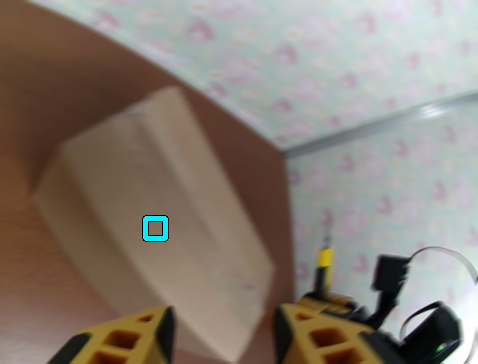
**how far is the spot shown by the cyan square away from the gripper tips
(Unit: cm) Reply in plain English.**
The fingertips are 10.1 cm from the spot shown by the cyan square.

